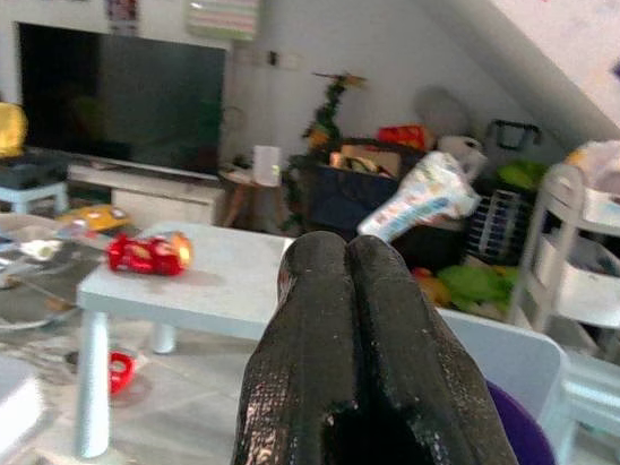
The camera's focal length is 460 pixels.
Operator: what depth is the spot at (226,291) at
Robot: 40.9 inches
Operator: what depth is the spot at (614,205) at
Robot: 51.9 inches
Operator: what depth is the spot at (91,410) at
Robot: 42.0 inches
